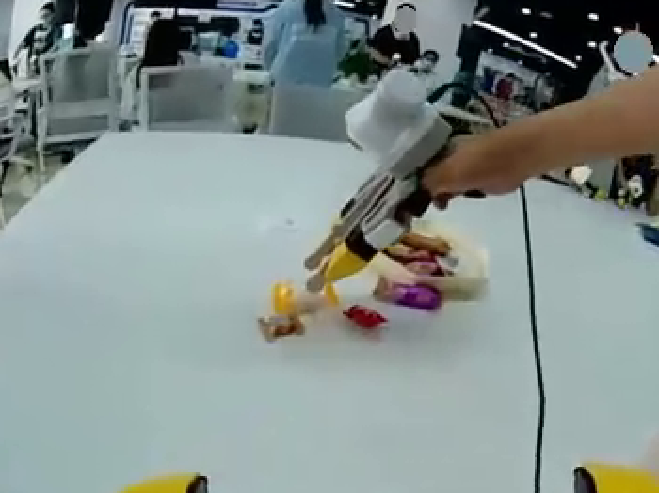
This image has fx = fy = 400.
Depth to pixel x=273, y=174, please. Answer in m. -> about 0.830 m
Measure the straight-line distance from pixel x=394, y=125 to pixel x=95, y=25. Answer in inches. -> about 141.8 in
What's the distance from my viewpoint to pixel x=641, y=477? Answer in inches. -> about 2.8 in
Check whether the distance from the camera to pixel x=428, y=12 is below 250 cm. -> no
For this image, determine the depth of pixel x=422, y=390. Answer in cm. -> about 35.1 cm
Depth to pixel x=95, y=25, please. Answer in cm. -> about 259.8 cm
